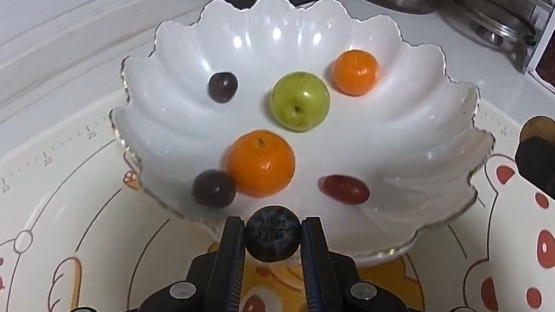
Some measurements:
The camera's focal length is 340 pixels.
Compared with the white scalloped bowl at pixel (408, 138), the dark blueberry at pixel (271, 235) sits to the left in the photo.
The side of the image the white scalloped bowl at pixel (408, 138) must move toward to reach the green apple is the left.
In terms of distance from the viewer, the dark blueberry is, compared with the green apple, closer.
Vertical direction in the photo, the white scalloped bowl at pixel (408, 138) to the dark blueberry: down.
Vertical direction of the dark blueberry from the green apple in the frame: down
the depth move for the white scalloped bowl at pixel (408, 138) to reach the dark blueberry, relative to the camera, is closer
